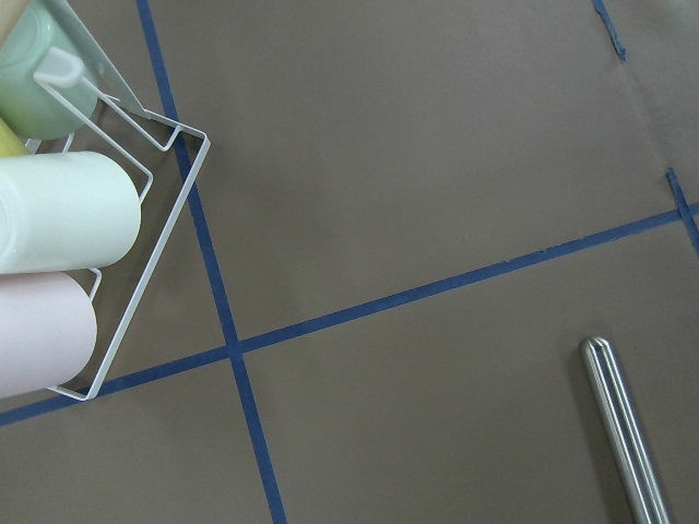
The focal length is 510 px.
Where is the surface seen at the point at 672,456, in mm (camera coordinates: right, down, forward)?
(258, 154, 405)

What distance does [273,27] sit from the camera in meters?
0.45

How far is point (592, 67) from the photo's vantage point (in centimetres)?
45.8

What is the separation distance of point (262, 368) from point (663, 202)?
36.9cm

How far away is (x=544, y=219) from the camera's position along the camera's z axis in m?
0.43

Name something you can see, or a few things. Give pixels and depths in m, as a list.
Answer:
- cup rack (162, 239): 0.408 m

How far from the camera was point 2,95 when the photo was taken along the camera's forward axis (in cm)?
29.4

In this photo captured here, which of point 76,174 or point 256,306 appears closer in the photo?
point 76,174

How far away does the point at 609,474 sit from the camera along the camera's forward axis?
1.311 feet

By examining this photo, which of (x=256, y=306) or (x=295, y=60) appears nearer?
(x=256, y=306)

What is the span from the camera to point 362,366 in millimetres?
403

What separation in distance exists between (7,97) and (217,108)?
16.5 cm

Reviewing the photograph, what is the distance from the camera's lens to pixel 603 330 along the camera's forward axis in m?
0.42

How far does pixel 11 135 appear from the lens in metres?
0.31

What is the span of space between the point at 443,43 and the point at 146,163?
278 millimetres

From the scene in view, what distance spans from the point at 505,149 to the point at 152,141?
292mm

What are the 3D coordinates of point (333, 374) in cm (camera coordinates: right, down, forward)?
(-1.3, 8.7, 40.1)

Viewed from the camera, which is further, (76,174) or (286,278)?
(286,278)
